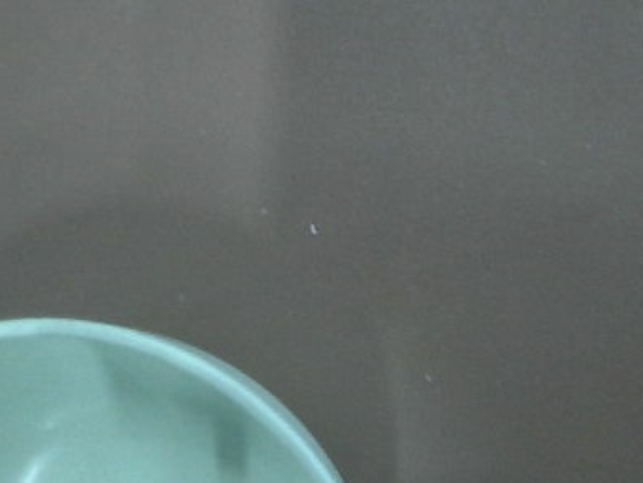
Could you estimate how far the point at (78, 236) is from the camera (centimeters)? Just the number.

20.6

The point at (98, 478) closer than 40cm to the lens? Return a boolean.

true

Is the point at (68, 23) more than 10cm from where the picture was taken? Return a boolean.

true

